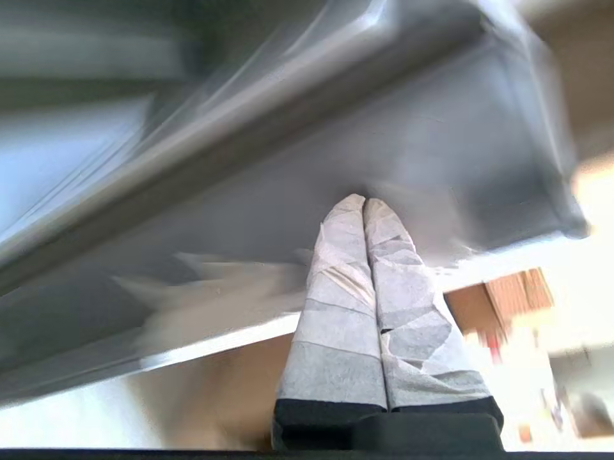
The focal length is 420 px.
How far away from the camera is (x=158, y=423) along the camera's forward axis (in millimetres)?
1311

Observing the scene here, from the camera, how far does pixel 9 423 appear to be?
3.287 feet

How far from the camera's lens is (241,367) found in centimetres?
127.9

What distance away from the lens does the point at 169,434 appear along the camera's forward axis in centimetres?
131.8

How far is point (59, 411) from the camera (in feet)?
3.63

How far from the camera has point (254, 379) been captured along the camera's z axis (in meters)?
1.19

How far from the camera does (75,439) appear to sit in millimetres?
1103

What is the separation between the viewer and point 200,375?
1396mm
